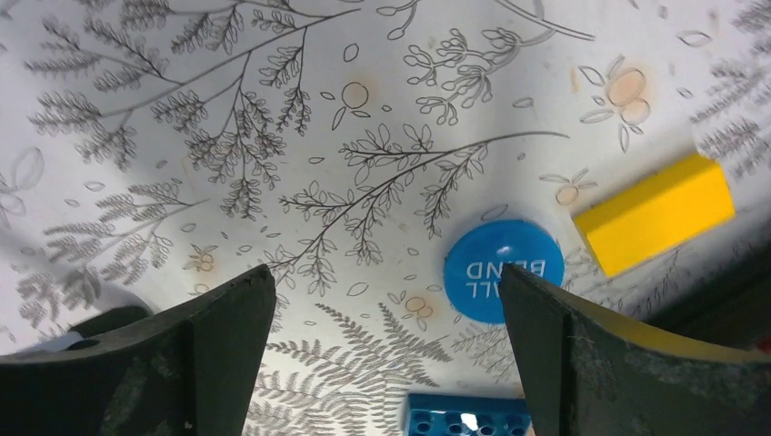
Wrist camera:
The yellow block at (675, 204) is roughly twenty-eight millimetres across.
